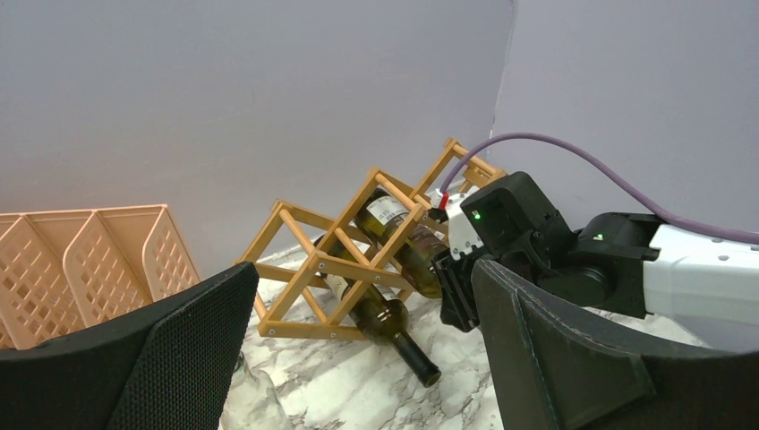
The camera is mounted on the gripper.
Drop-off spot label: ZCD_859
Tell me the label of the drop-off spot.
The drop-off spot is labelled ZCD_859.
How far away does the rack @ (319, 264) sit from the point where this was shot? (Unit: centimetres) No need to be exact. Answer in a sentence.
From the lens, the rack @ (319, 264) is about 45 cm away.
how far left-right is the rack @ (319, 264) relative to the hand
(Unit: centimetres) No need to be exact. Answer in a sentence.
The TCP must translate sideways to align with the rack @ (319, 264), by 6 cm left.
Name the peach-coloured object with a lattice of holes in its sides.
It is a plastic organizer with dividers.
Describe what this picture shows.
A black and white robot arm reaches toward a tilted wooden rack holding bottles on a marbled surface, with a peach plastic organizer off to the left.
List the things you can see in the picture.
There are wine bottles, a wooden rack, a peach plastic organizer, a robot arm with a purple cable, black gripper fingers and a marbled surface.
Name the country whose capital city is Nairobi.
Kenya
